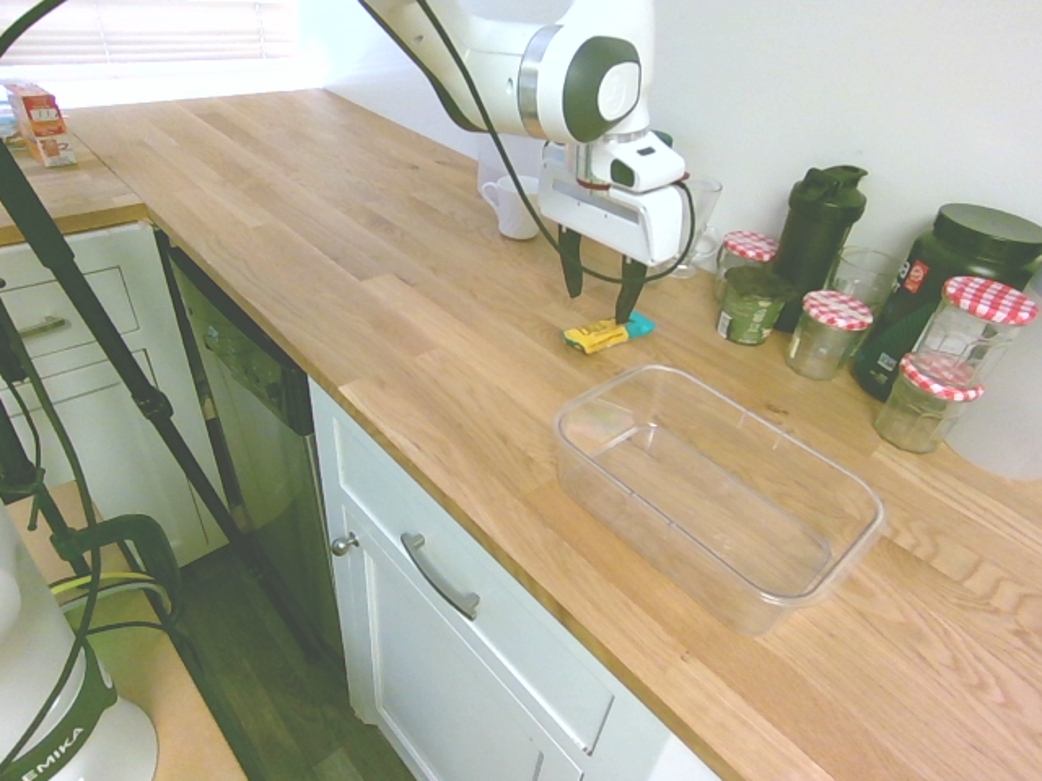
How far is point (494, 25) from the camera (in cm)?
56.7
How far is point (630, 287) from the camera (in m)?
0.72
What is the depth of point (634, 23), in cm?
56.4
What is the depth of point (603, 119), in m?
0.54
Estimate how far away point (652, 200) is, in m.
0.62
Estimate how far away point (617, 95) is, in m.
0.55
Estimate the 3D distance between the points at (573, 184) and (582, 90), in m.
0.20
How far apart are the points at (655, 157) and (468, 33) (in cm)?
21.0
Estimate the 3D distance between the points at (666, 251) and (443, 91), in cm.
26.7
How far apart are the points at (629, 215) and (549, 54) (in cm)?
19.1
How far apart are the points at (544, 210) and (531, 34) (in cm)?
24.8
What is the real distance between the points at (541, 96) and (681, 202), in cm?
18.9
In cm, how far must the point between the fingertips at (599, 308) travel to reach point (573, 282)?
4.7
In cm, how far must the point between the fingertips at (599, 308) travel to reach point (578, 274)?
5.1
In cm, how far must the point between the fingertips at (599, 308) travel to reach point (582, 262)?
6.1
